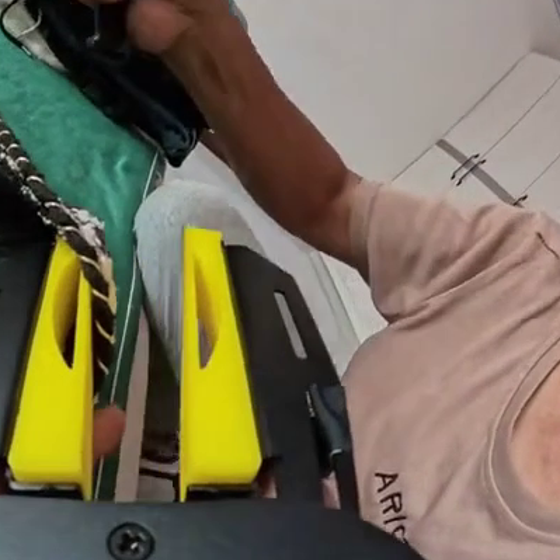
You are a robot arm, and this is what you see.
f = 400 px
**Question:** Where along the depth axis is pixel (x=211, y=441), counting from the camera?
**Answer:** 2.8 in.

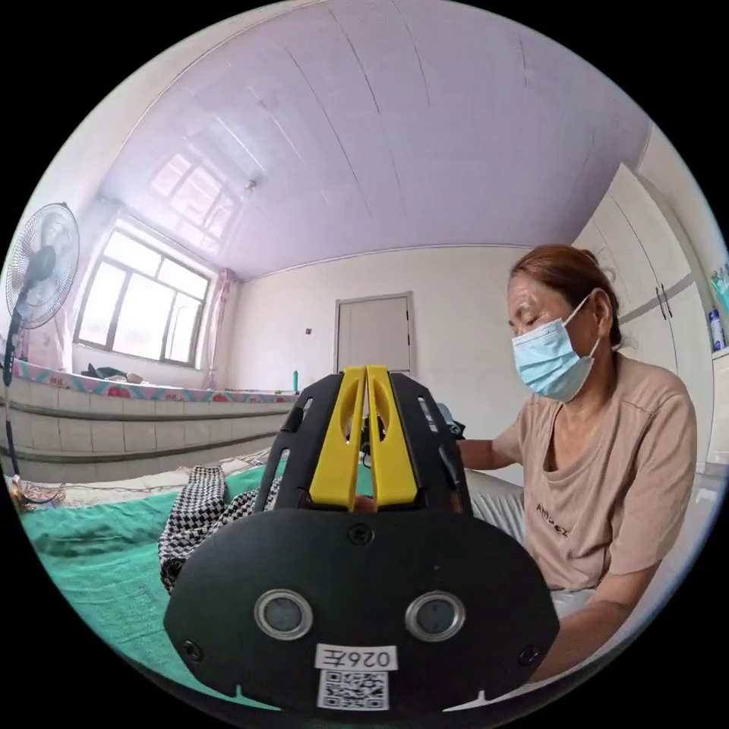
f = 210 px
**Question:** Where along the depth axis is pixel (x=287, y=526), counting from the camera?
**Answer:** 1.8 in.

